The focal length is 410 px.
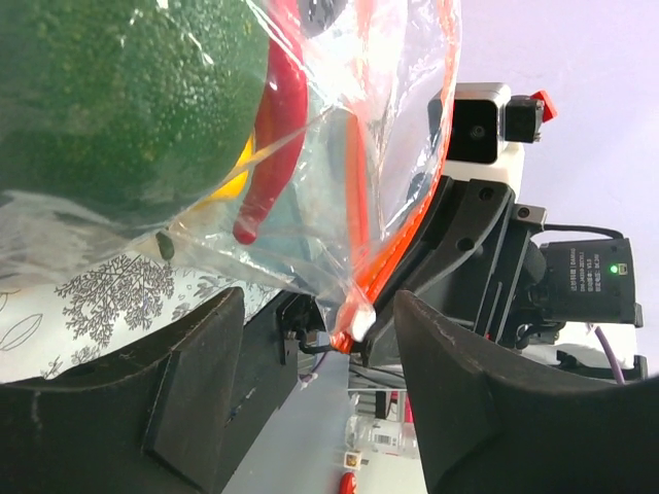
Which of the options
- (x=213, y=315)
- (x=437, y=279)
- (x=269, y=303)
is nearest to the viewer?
(x=213, y=315)

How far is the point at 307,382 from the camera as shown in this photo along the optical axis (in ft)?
1.788

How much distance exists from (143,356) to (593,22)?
76.5cm

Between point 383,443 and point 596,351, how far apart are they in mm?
488

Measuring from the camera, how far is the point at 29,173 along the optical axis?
0.059 meters

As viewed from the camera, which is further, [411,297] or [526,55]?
[526,55]

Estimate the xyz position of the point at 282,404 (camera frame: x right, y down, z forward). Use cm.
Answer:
(-4.5, 18.0, 47.0)

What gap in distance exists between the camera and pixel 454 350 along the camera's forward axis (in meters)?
0.088

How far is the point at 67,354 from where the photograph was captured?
0.190m

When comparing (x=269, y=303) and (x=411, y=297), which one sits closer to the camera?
(x=411, y=297)

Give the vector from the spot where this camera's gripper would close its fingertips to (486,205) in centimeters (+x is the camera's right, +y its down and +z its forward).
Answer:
(8.4, -4.1, 5.3)

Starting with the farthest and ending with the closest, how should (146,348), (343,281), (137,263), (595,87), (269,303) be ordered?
(595,87), (269,303), (137,263), (343,281), (146,348)

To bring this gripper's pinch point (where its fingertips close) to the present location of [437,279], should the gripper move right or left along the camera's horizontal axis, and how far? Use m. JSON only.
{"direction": "right", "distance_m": 0.054}

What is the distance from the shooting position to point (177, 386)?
81 millimetres

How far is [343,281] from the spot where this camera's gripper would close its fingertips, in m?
0.014

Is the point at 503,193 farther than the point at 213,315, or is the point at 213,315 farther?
the point at 503,193

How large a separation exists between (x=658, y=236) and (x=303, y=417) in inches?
25.03

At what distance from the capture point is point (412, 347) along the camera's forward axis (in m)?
0.115

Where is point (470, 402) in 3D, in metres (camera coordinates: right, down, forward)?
(0.027, 0.027, 0.072)

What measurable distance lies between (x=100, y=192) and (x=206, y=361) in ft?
0.169

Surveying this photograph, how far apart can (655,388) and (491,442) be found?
31 millimetres

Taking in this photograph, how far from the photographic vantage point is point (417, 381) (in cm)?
10.8

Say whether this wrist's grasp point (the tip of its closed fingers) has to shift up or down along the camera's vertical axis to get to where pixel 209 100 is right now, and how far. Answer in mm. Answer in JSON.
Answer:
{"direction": "up", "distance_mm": 44}

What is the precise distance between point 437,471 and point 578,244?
0.756ft

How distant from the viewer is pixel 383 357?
0.169 meters

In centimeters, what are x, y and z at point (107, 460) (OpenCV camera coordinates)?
(-3.2, 3.1, 5.9)

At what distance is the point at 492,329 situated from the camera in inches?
8.37
